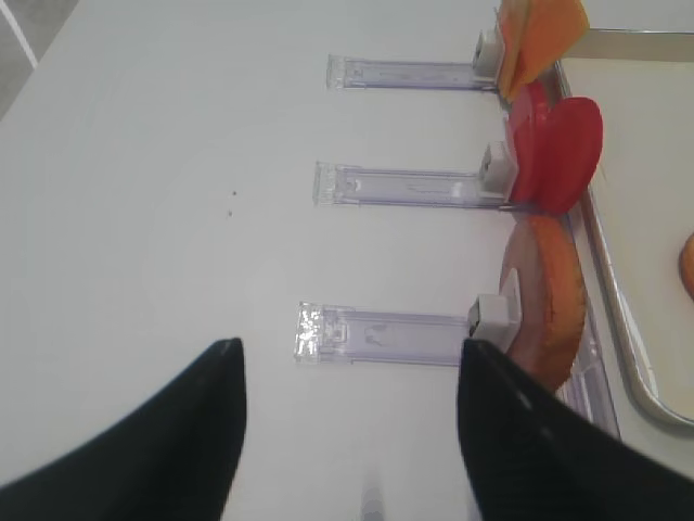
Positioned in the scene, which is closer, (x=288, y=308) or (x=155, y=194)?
(x=288, y=308)

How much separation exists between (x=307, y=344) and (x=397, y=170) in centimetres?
14.8

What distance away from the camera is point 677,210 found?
0.344 metres

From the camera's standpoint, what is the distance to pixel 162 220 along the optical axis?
37.3 cm

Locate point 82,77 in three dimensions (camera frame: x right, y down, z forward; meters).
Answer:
(-0.232, -0.138, 0.469)

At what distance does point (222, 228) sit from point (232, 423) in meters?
0.269

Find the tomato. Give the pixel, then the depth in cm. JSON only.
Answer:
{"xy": [555, 152], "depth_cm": 31.3}

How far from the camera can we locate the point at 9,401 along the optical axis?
305mm

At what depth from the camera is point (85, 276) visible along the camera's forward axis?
13.80 inches

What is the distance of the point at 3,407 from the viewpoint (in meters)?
0.303

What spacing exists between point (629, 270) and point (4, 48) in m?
2.181

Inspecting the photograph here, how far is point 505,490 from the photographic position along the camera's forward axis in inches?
3.61

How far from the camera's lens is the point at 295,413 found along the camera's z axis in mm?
286

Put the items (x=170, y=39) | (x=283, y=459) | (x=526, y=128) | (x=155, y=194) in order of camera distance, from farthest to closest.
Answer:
(x=170, y=39), (x=155, y=194), (x=526, y=128), (x=283, y=459)

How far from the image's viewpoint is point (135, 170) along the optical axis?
0.403 meters

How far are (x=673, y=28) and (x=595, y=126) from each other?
0.881ft

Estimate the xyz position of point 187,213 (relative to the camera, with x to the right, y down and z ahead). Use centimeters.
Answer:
(-11.4, -1.6, 37.6)

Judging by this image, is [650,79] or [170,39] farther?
[170,39]
